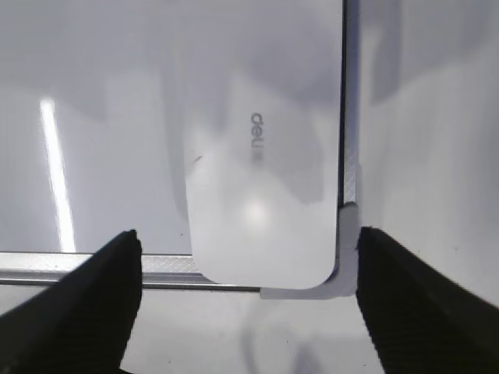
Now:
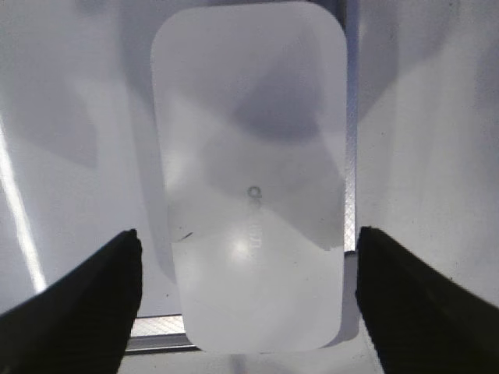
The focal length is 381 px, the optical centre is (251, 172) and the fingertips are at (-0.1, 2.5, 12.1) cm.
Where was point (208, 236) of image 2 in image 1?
[215, 159]
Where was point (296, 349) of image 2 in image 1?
[293, 286]
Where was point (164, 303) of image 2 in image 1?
[179, 242]
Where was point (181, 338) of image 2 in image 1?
[196, 277]
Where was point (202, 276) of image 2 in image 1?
[209, 201]
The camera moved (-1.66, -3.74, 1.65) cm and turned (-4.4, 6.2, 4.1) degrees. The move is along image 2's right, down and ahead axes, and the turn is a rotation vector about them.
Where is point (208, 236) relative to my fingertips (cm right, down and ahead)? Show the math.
Same point in image 1: (215, 159)
Lens distortion: small
Corrected for the turn = (215, 159) rotated by (4.4, -6.2, -4.1) degrees = (171, 133)
Parallax in y = 133 − 236 = -103 px
Pixels from centre = 133 − 172 = -39 px
Depth = (focal length × move down − pixels from centre × move ahead) ÷ parallax = (381 × (-3.74) − (-39) × 1.65) ÷ (-103) = (-1424.94 − (-64.35)) ÷ (-103) = -1360.59 ÷ (-103) = 13.2 cm
Right of the camera = (x − centre x) × depth ÷ focal length = (208 − 251) × 13.2 ÷ 381 = -1.5 cm
Down from the camera = (y − centre y) × depth ÷ focal length = (236 − 172) × 13.2 ÷ 381 = 2.2 cm
From the fingertips = (right, down, depth) − fingertips = (-1.5, 2.2, 13.2) − (-0.1, 2.5, 12.1) = (-1.4, -0.3, 1.1) cm
Between the fingers? maybe
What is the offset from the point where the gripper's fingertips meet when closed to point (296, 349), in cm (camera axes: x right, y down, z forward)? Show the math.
Same point in image 1: (293, 286)
Lens distortion: small
Corrected for the turn = (293, 286) rotated by (4.4, -6.2, -4.1) degrees = (258, 252)
Parallax in y = 252 − 349 = -97 px
Pixels from centre = 252 − 172 = 80 px
Depth = (focal length × move down − pixels from centre × move ahead) ÷ parallax = (381 × (-3.74) − 80 × 1.65) ÷ (-97) = (-1424.94 − 132) ÷ (-97) = -1556.94 ÷ (-97) = 16.1 cm
Right of the camera = (x − centre x) × depth ÷ focal length = (296 − 251) × 16.1 ÷ 381 = 1.9 cm
Down from the camera = (y − centre y) × depth ÷ focal length = (349 − 172) × 16.1 ÷ 381 = 7.5 cm
From the fingertips = (right, down, depth) − fingertips = (1.9, 7.5, 16.1) − (-0.1, 2.5, 12.1) = (2.0, 5.0, 4.0) cm
Between the fingers? no
